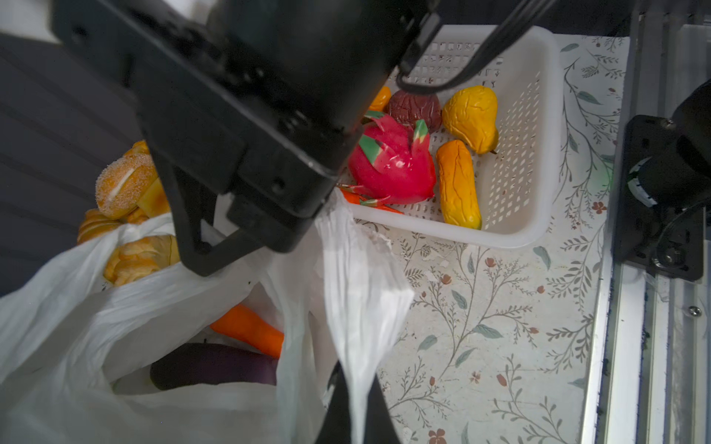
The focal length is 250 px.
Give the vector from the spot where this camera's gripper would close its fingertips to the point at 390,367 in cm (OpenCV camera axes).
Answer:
(4.1, 10.5, 19.2)

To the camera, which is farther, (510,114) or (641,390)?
(510,114)

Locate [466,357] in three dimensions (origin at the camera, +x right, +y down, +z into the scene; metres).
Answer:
(0.122, 0.139, 0.275)

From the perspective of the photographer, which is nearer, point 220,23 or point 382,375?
point 220,23

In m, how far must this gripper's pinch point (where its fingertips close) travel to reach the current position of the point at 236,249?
0.071

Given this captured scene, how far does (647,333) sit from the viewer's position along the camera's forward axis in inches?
10.03

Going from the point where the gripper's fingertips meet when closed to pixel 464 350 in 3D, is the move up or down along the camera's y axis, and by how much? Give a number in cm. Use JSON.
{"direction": "down", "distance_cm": 8.3}

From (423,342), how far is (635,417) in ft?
0.652

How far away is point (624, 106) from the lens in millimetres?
344

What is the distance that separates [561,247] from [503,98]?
0.197m

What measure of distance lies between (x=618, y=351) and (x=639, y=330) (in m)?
0.031

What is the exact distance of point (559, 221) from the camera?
30.7cm

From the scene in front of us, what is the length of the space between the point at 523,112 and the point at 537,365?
26.3 cm

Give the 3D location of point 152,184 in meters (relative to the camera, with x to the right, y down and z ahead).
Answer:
(-0.327, -0.057, 0.399)

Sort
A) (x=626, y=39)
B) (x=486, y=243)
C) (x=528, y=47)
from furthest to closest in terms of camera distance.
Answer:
(x=626, y=39) > (x=528, y=47) > (x=486, y=243)

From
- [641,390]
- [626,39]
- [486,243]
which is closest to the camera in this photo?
[486,243]

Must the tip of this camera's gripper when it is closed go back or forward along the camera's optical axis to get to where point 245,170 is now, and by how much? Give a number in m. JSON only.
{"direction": "back", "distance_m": 0.037}

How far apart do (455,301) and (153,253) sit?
42.7 cm

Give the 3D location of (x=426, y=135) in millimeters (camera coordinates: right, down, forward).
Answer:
(78, -90, 277)

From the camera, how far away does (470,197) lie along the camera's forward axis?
0.290m

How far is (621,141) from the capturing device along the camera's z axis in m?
0.329

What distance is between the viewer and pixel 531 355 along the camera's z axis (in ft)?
0.869

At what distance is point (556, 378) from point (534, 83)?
30.0 cm

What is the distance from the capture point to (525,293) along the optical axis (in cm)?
28.7

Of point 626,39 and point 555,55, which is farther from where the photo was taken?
point 626,39

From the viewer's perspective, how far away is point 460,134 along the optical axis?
338 millimetres

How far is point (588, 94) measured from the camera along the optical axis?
36.1cm
